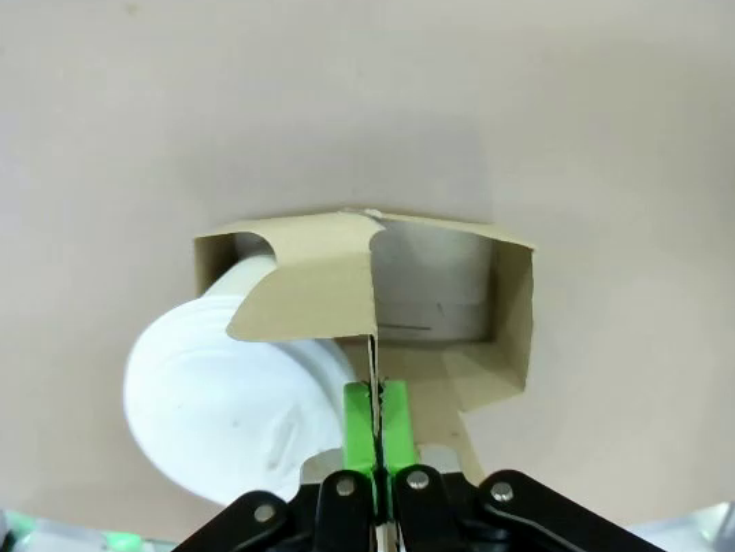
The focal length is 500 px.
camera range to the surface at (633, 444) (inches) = 14.6
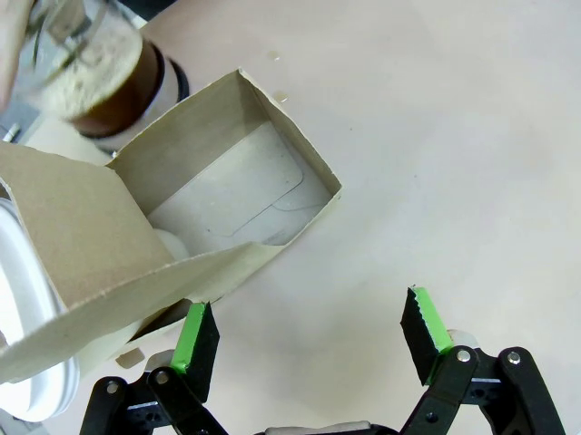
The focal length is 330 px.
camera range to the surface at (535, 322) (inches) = 8.3
